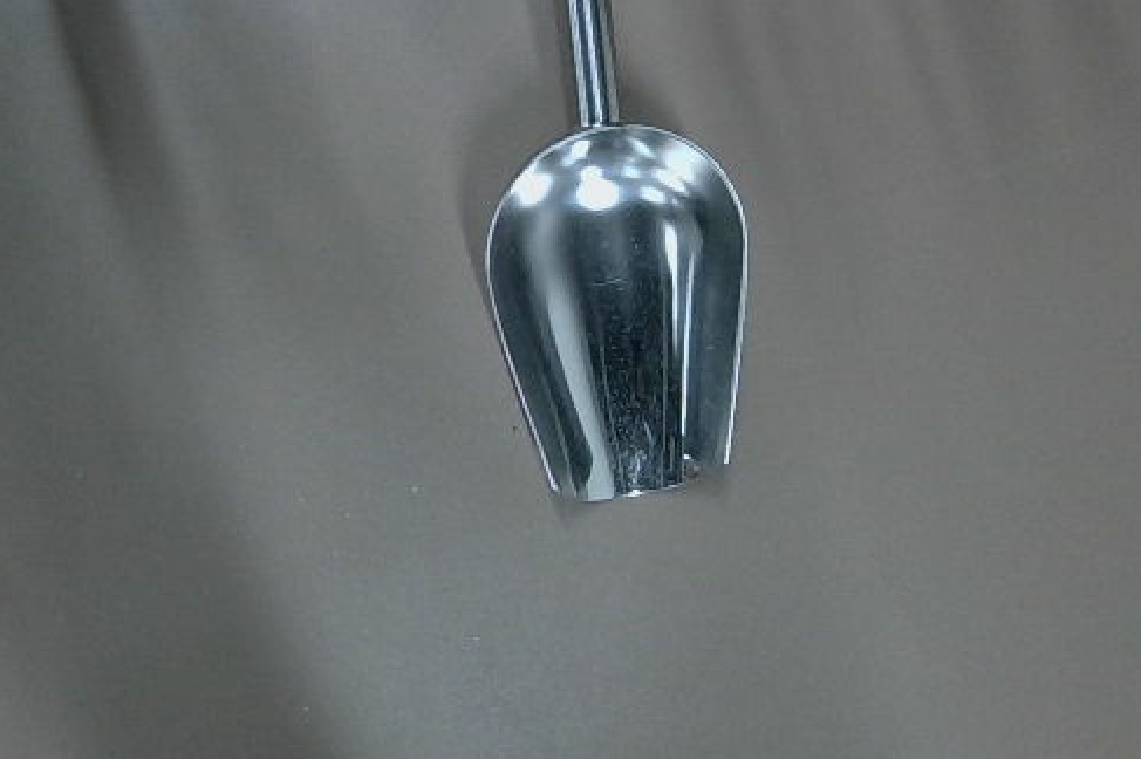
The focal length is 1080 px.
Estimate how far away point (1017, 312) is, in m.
0.45
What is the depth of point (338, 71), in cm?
42.0
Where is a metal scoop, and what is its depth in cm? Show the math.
Position in the image: (617, 235)
Opposite edges: (516, 179), (727, 179)
Apparent span = 727 - 516 = 211 px
Physical span: about 7.6 cm
Depth = focal length * physical span / apparent span = 1080 * 7.6 / 211 = 38.9 cm
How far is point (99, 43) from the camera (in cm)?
41.0
